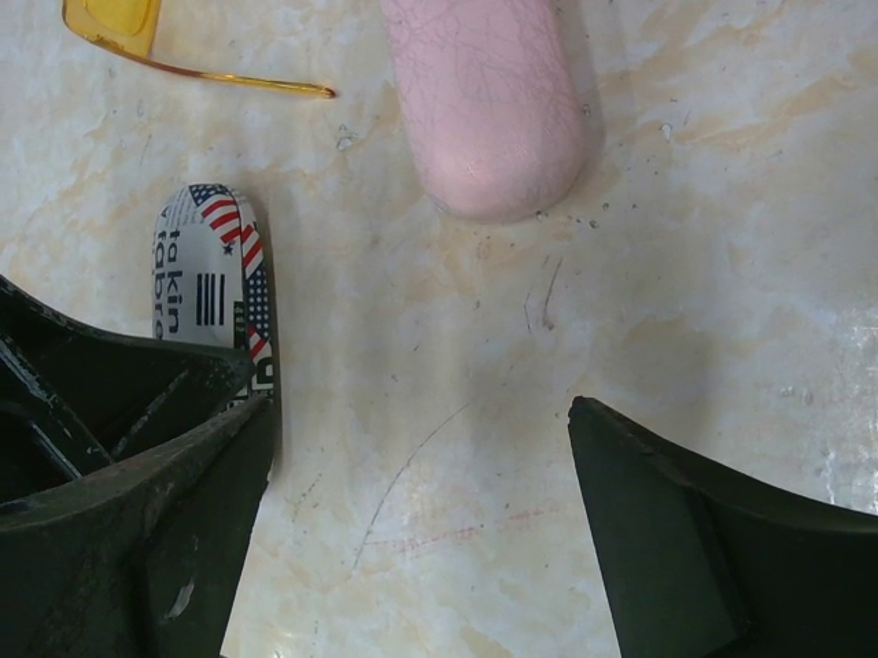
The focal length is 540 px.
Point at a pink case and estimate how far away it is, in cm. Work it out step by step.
Pixel: (495, 129)
Opposite edges: (405, 118), (570, 86)
Apparent span = sqrt((570 - 405)^2 + (118 - 86)^2) = 168 px
Real span ≈ 5.8 cm
Distance = focal length * real span / apparent span = 540 * 5.8 / 168 = 18.6 cm
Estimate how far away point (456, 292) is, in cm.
22.4
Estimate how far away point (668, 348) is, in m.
0.187
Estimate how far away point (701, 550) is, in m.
0.078
